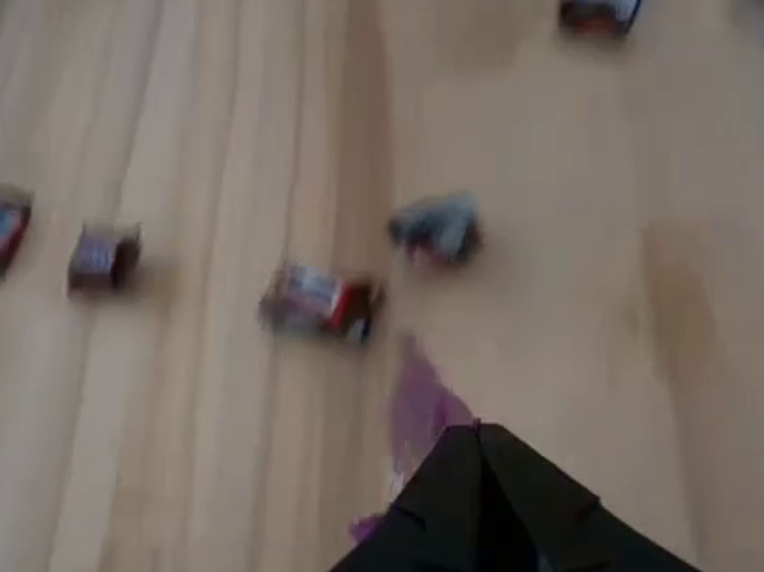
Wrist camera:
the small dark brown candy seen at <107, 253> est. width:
3.0 cm
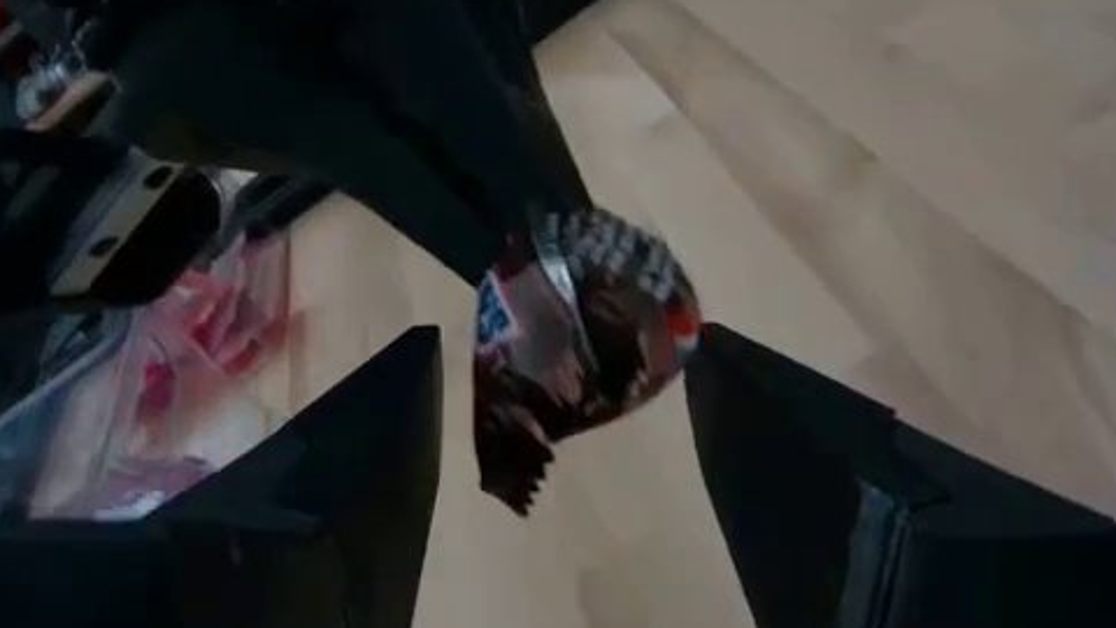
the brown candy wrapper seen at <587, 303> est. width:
3.2 cm
